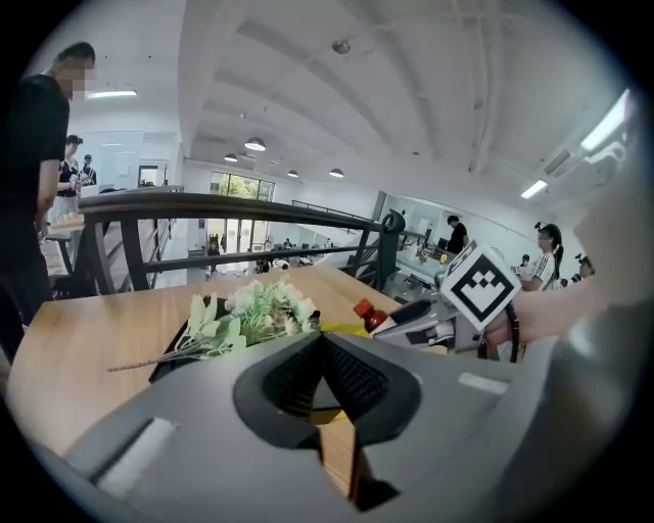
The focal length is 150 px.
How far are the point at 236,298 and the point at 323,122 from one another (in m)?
5.460

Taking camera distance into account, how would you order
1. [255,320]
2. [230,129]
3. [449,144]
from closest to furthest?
[255,320] < [449,144] < [230,129]

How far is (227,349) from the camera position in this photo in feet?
0.521

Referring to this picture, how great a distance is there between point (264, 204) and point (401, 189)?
585.0 centimetres

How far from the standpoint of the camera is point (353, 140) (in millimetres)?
4497

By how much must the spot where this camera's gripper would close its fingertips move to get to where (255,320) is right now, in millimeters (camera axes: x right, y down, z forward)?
(-101, 29, 81)

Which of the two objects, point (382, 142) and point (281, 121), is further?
point (382, 142)

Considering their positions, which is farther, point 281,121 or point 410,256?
point 281,121

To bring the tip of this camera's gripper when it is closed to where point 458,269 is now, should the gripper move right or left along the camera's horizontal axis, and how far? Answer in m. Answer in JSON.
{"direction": "right", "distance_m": 0.132}

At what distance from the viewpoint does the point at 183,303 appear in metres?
0.322

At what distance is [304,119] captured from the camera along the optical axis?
3.587 meters

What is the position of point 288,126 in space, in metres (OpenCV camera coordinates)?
(-1.156, -4.335, 3.984)

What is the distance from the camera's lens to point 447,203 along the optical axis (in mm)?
4119

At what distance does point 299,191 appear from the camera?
724.8 cm

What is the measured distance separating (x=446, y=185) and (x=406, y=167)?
60.31 inches

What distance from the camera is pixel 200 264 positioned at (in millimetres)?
493

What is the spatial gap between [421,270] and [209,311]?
153.3cm

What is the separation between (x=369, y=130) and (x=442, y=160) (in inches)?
101.73

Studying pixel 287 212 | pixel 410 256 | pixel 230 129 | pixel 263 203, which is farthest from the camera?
pixel 230 129

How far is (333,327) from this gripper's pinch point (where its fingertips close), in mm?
267

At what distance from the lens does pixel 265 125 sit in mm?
3841

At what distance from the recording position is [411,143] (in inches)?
144.38

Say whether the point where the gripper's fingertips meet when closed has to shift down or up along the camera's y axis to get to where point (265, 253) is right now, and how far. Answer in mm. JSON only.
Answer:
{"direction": "up", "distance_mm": 82}

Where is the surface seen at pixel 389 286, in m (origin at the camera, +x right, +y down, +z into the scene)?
(0.473, 0.194, 1.056)

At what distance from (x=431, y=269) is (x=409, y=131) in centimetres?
421.5

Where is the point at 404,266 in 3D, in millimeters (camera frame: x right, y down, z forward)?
(769, 61, 1388)

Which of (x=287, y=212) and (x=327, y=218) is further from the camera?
(x=327, y=218)
